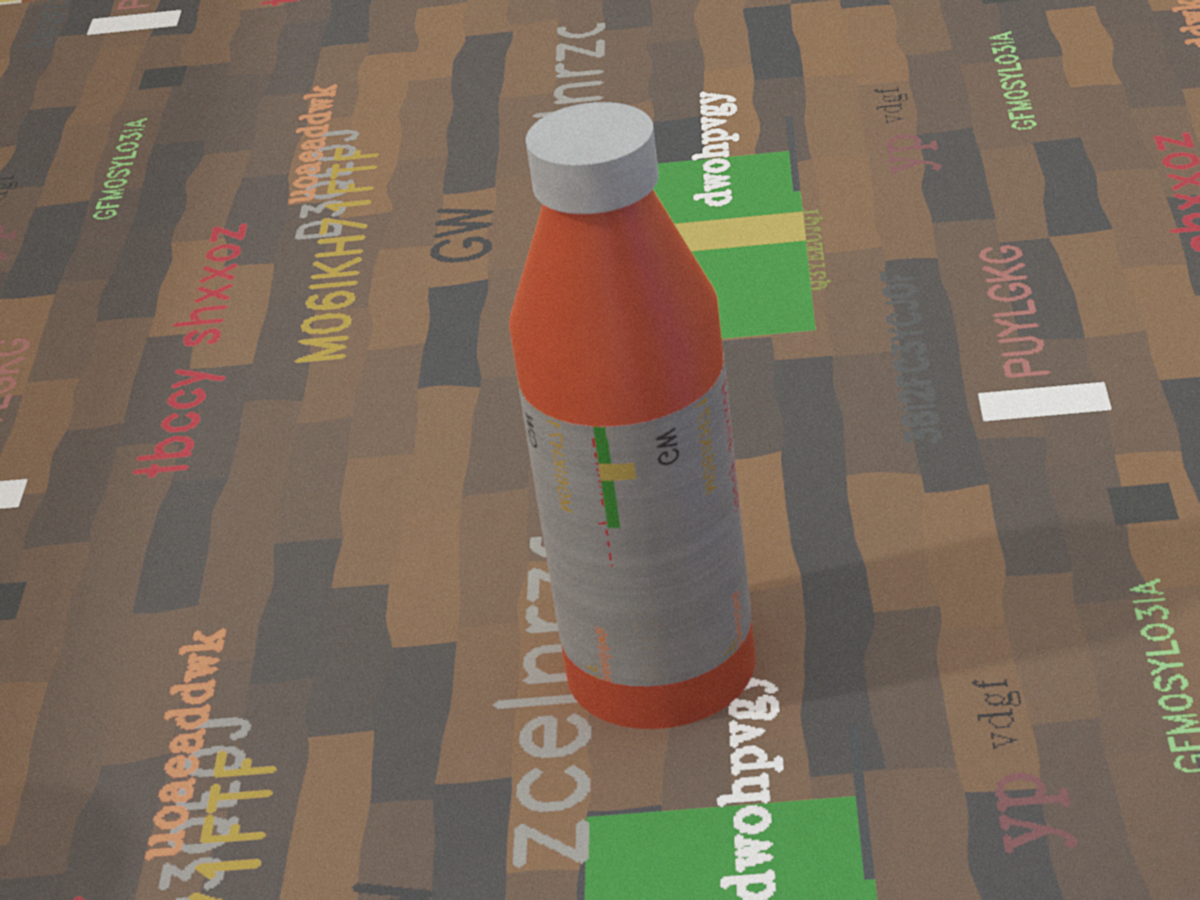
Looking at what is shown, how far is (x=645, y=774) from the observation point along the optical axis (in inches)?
25.86

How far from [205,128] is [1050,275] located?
1.124 ft

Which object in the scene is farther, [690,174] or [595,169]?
[690,174]

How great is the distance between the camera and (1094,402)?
0.767 m

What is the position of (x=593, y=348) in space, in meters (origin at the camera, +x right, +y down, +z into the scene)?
(-0.002, -0.024, 0.604)

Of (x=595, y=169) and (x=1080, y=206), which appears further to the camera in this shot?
(x=1080, y=206)

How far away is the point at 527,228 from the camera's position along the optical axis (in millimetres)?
891

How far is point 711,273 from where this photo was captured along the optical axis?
85.3 cm

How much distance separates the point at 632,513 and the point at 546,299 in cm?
6.0

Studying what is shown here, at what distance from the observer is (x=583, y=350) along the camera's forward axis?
605 millimetres

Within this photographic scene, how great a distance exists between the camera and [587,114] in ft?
1.985

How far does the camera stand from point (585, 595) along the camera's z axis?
2.135 ft

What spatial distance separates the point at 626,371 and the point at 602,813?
118mm

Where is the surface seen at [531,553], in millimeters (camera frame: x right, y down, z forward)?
(-20, 30, 739)

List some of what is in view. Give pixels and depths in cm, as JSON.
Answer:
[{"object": "bottle", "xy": [629, 431], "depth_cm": 61.5}]

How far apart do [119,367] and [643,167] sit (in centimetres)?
30.9

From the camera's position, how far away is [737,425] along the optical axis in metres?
0.779
